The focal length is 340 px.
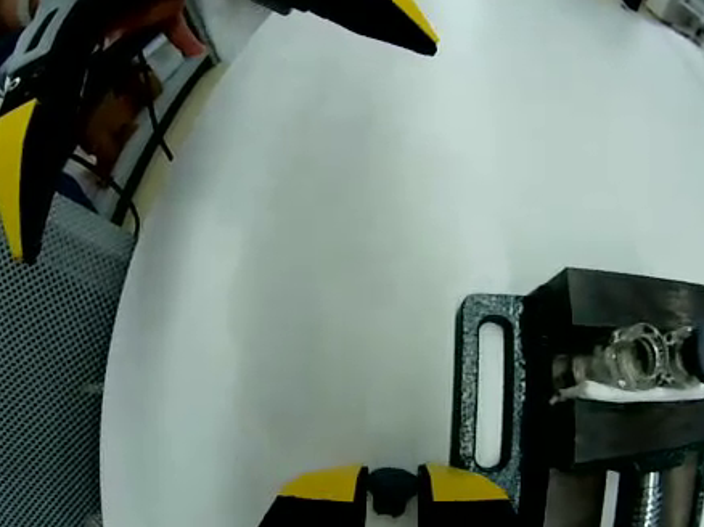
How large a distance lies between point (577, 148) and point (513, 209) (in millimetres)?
73

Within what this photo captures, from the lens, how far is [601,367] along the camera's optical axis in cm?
7.7

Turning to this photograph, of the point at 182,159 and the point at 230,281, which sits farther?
the point at 182,159

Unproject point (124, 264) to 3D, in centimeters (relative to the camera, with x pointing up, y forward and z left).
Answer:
(0.4, 18.4, 14.6)

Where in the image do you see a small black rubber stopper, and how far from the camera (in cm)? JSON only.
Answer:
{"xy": [391, 490], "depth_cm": 10.0}

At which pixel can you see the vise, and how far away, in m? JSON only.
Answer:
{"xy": [640, 431], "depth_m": 0.064}

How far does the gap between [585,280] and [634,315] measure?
21 millimetres

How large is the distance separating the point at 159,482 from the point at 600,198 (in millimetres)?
271

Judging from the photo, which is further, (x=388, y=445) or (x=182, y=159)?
(x=182, y=159)

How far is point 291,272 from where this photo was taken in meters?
0.154

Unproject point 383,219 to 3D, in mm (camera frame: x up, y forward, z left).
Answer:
(21, 159, -14)

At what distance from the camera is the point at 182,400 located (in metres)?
0.136

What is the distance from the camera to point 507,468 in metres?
0.099

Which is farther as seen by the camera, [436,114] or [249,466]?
[436,114]

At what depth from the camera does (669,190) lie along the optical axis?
0.478 ft

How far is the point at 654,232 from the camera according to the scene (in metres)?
0.135

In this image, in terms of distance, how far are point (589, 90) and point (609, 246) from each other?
0.146 meters

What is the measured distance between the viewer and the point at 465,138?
17.5 centimetres

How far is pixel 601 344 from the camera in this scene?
81mm
